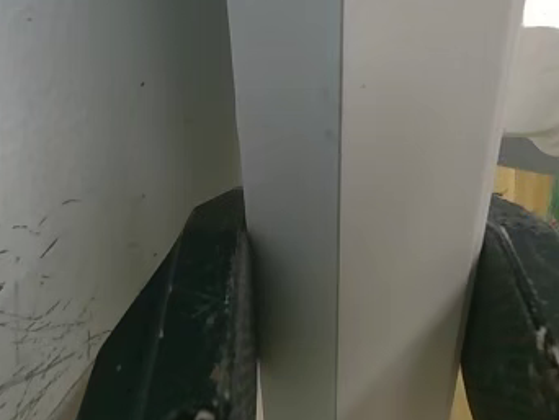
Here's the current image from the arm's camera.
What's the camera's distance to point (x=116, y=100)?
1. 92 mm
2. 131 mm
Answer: 1. 92 mm
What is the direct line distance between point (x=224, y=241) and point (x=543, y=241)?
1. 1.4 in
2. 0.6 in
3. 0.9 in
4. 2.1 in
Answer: 1. 1.4 in
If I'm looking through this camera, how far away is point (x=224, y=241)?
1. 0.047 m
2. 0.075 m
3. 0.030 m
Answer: 2. 0.075 m
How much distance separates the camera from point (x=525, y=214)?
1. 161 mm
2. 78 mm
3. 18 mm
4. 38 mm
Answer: 2. 78 mm
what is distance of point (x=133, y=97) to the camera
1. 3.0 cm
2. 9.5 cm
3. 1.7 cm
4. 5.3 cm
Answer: 2. 9.5 cm
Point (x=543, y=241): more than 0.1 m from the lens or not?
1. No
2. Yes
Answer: 1. No
